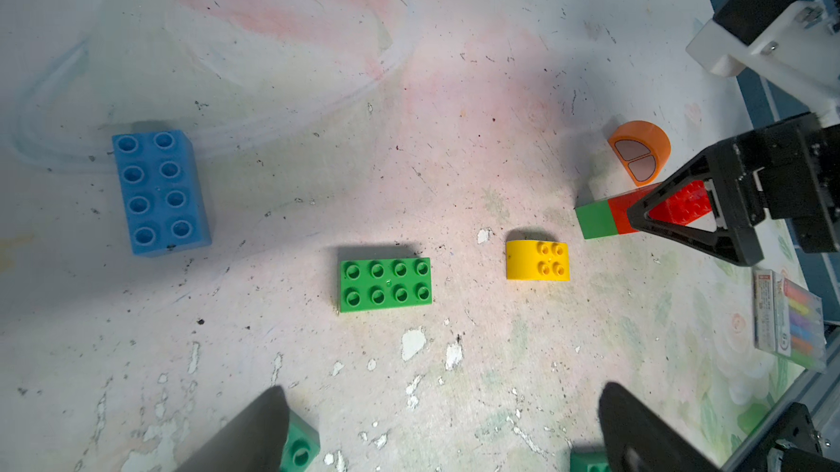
TCP lateral offset to the blue square brick located at (156,158) - Left: 161 millimeters.
the blue square brick located at (156,158) along-axis offset from fingertips - 109 millimeters.
Gripper-view vertical move to the blue square brick located at (156,158) - Up.
the green brick located at (379,284) lateral position vs fingertips - Left: 43 millimeters.
depth to the green brick located at (379,284) - 215 millimeters.
